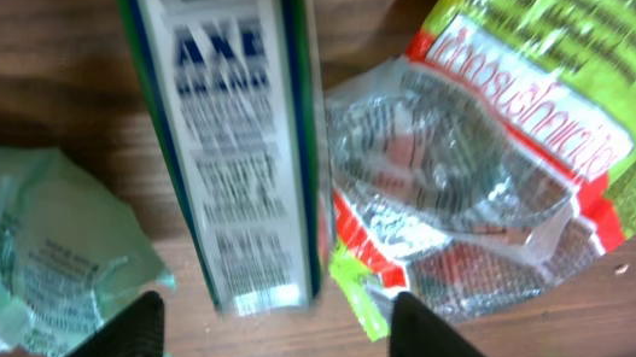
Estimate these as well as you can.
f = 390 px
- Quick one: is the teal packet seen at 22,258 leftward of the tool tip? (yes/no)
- Yes
